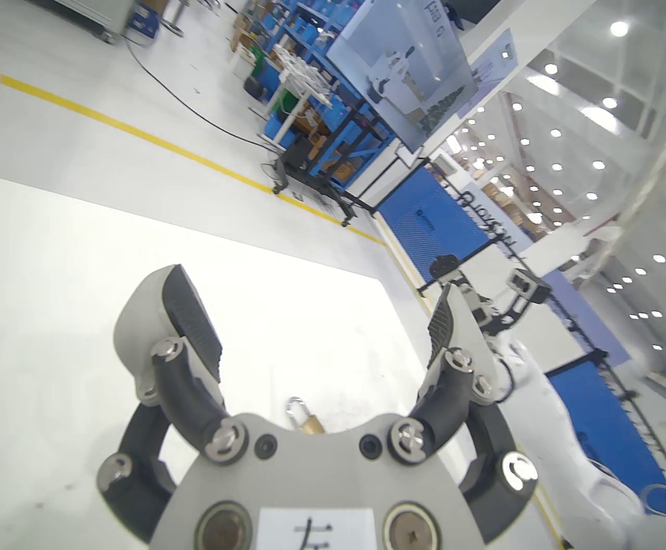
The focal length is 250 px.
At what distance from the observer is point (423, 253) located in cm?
342.7

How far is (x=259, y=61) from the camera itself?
3.49 m

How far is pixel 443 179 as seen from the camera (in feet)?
10.88

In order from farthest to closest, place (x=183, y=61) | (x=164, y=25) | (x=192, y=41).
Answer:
1. (x=192, y=41)
2. (x=164, y=25)
3. (x=183, y=61)

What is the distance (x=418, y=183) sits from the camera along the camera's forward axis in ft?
11.59

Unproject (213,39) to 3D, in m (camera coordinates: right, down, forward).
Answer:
(-1.846, -3.924, 3.866)

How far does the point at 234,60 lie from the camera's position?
3479 millimetres

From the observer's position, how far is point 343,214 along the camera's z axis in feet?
10.38

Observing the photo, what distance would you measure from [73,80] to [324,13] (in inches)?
134.96

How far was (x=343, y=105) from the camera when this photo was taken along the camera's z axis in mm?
2770

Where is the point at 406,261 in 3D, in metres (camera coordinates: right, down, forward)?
(1.174, -0.210, 3.574)

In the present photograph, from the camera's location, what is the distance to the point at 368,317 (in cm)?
69.3

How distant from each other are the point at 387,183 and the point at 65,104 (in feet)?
11.21

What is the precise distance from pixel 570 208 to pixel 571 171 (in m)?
1.03

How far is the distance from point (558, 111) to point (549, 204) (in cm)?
199.4

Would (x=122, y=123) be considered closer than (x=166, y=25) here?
Yes

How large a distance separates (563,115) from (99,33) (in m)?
6.35

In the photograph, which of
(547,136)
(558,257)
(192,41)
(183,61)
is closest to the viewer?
(183,61)

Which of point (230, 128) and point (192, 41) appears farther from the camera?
point (192, 41)

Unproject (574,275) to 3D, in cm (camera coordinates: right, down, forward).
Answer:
(578.0, -1.1, 542.8)

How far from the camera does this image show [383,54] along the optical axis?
1.82m

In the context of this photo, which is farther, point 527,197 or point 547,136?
point 527,197

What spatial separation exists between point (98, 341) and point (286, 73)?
345.8 centimetres
